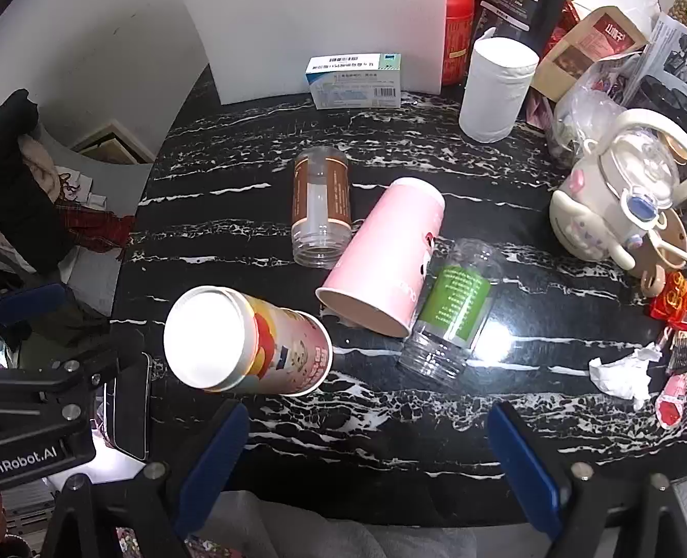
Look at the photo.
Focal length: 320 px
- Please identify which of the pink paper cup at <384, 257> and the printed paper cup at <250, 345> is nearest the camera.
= printed paper cup
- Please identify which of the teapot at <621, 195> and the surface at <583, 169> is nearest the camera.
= teapot at <621, 195>
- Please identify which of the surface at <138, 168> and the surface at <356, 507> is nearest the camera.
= surface at <356, 507>
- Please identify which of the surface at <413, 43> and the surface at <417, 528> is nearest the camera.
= surface at <417, 528>
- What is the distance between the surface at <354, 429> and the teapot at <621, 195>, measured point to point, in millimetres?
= 331
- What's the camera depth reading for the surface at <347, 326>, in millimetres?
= 318
